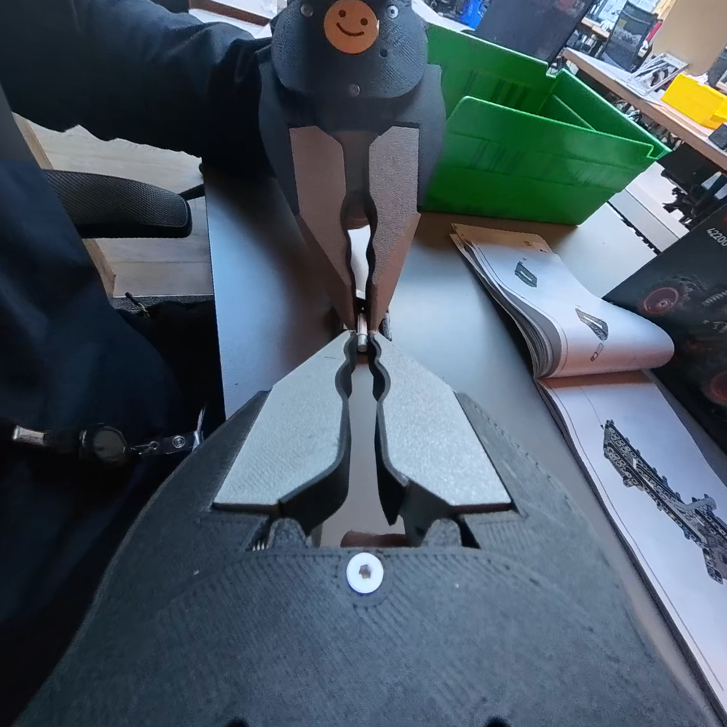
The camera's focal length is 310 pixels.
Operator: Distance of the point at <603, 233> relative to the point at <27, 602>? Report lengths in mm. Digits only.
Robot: 655
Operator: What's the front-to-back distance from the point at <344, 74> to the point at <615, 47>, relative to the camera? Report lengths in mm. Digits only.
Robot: 2978
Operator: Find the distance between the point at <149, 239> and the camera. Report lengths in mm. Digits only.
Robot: 1167
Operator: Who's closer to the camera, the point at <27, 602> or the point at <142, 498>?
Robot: point at <27, 602>
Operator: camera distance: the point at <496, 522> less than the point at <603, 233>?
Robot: yes
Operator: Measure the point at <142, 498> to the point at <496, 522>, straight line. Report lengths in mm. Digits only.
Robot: 254
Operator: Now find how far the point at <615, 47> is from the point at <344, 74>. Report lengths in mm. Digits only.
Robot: 5014
